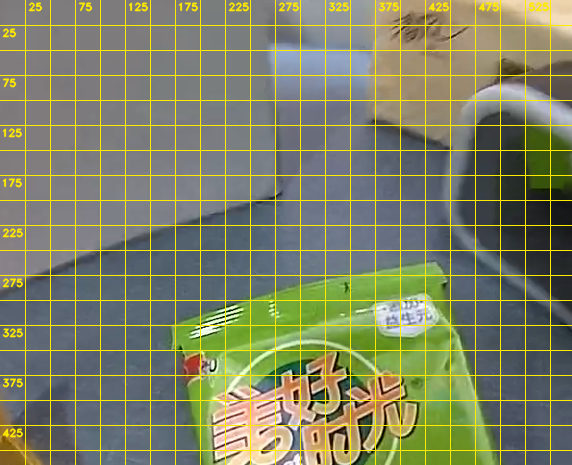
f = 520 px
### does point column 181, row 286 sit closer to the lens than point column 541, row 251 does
no

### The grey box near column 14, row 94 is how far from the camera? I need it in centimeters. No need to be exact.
14 cm

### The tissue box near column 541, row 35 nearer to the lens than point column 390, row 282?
no

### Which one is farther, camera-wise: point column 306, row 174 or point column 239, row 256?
point column 306, row 174

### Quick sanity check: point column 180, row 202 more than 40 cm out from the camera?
no

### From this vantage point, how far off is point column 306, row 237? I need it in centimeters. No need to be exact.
19 cm

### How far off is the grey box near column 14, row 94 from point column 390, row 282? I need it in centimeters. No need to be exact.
13 cm

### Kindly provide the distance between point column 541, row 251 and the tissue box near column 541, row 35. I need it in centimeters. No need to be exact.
8 cm

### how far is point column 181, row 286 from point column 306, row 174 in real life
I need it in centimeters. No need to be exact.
7 cm

